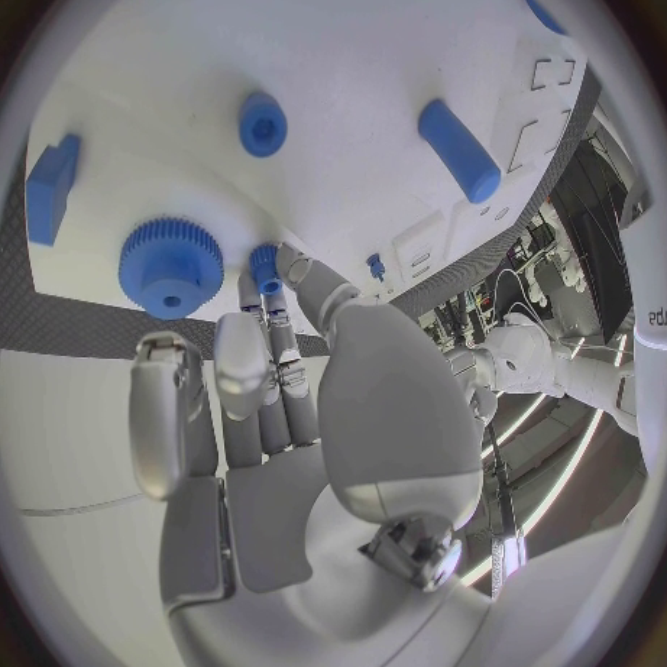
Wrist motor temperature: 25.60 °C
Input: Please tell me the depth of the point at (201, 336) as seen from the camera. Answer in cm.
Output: I'd estimate 17.8 cm.
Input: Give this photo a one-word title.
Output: Reaching
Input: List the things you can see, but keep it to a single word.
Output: Gears
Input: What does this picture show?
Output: A silver robotic hand is reaching its fingers toward a small blue part on a white panel fitted with several other blue pieces.
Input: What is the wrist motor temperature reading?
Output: 25.60 °C
